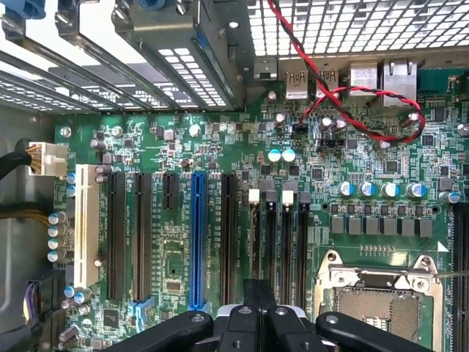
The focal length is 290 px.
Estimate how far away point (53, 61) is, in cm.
12.0
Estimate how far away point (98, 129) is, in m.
0.213
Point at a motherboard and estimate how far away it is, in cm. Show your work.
Pixel: (183, 205)
Edge pixels: (55, 209), (457, 210)
Span in the image = sqrt((457 - 55)^2 + (210 - 209)^2) = 402 px
Physical span ≈ 27.7 cm
Distance from the camera = focal length * physical span / span in the image = 290 * 27.7 / 402 = 20.0 cm
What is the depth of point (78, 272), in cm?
19.8
